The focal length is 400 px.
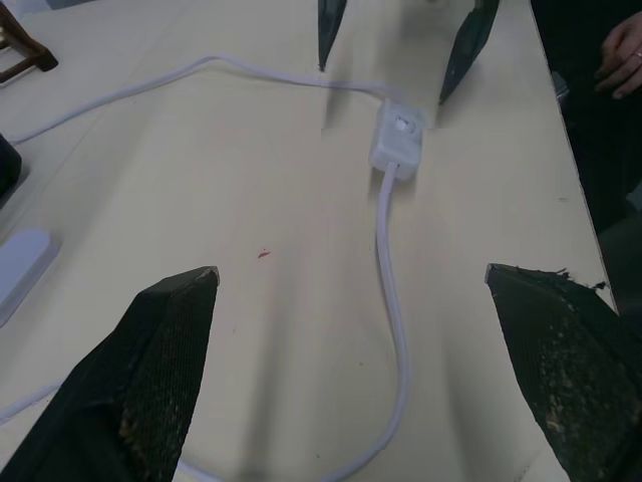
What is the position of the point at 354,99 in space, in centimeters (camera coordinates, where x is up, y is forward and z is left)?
(10.1, 28.0, -2.4)

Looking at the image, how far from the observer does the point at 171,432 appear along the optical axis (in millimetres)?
71

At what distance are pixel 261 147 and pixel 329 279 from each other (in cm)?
12.3

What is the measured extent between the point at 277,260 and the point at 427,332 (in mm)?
84

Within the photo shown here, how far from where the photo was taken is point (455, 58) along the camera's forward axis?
0.228m

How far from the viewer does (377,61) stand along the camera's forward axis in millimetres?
304

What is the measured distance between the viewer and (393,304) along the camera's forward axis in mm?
175

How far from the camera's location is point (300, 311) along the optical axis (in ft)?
0.602

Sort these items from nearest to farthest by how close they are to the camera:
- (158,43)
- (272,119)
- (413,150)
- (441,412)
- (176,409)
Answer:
(176,409) < (441,412) < (413,150) < (272,119) < (158,43)

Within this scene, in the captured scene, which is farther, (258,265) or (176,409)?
(258,265)

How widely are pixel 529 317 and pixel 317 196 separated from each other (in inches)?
6.31

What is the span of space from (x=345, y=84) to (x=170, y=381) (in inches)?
10.56

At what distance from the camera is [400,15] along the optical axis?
13.47 inches

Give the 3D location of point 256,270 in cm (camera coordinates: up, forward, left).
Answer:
(-1.4, 20.4, 3.3)

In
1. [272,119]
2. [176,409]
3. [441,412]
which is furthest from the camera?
[272,119]

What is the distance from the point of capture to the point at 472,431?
0.450 ft

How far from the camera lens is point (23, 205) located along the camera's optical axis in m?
0.297

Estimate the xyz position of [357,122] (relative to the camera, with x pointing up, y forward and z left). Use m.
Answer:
(0.081, 0.264, -0.025)

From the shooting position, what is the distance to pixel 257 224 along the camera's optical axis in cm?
22.6

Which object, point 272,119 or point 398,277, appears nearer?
point 398,277

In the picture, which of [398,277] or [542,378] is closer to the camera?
[542,378]

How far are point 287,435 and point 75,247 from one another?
7.34 inches

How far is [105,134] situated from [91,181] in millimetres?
64
